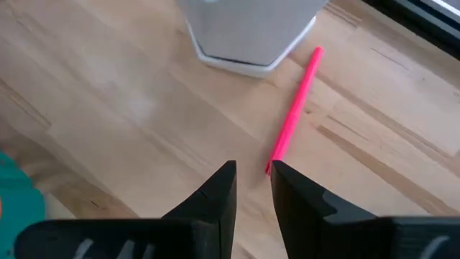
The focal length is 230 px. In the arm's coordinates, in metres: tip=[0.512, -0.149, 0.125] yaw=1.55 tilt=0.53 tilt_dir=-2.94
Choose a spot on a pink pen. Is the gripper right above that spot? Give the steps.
Pink pen: at (291, 119)
Going straight down, the gripper lands at: (261, 166)
Error right in the picture: about 0.031 m
Error up in the picture: about 0.047 m
Picture right, in the arm's axes = (cos(yaw), sin(yaw)) = (cos(1.55), sin(1.55)) = (0.021, 1.000)
Picture up, in the arm's axes = (-sin(yaw), cos(yaw)) = (-1.000, 0.021)
Move = error right * picture right + error up * picture up = 0.031 * (0.021, 1.000) + 0.047 * (-1.000, 0.021) = (-0.046, 0.032) m
Goal = tip + move = (0.512, -0.149) + (-0.046, 0.032) = (0.466, -0.117) m
Length of the move = sqrt((-0.046)^2 + 0.032^2) = 0.056 m
Lined up (within 0.02 m)? 0.056 >= 0.02, so no
